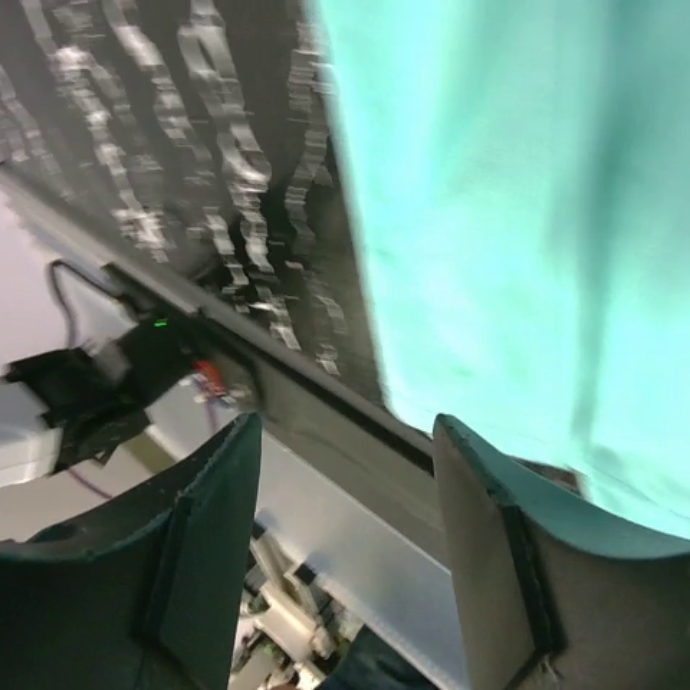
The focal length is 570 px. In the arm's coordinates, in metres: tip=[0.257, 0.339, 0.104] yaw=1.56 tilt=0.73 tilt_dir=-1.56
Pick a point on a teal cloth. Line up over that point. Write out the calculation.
Teal cloth: at (578, 173)
Spot straight below the gripper: (503, 271)
Gap right in the picture: about 0.014 m
Gap up in the picture: about 0.044 m
Picture right, in the arm's axes = (cos(yaw), sin(yaw)) = (cos(1.56), sin(1.56)) = (0.011, 1.000)
Picture up, in the arm's axes = (-sin(yaw), cos(yaw)) = (-1.000, 0.011)
Move = gap right * picture right + gap up * picture up = 0.014 * (0.011, 1.000) + 0.044 * (-1.000, 0.011) = (-0.044, 0.014) m
New position = tip + move = (0.257, 0.339) + (-0.044, 0.014) = (0.213, 0.353) m
Length of the move = sqrt((-0.044)^2 + 0.014^2) = 0.046 m
Lined up before moving (within 0.02 m)? 0.046 >= 0.02, so no
